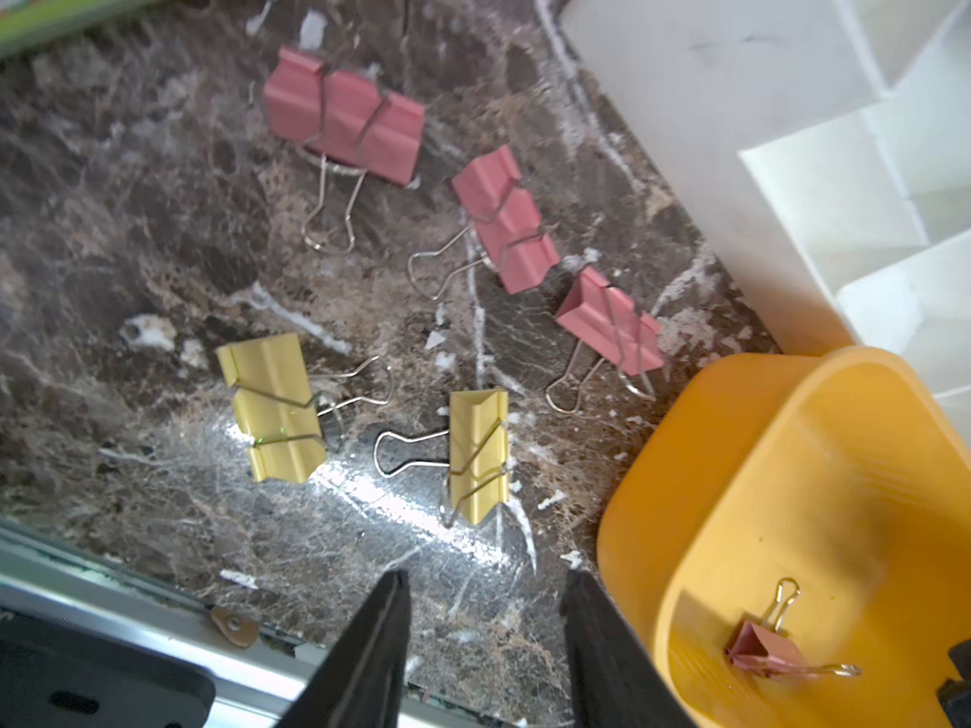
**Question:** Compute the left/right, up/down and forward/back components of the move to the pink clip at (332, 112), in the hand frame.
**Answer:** 5.1cm to the left, then 9.6cm up, then 9.4cm forward

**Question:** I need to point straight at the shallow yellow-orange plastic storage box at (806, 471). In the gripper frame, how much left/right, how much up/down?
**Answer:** 19.7cm to the right, then 8.1cm down

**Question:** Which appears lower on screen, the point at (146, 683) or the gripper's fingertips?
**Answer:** The point at (146, 683)

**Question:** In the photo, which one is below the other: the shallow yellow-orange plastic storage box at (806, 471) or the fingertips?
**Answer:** The fingertips

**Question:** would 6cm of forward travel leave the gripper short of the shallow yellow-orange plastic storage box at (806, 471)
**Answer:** Yep

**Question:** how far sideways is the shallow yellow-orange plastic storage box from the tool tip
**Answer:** 19.7cm to the right

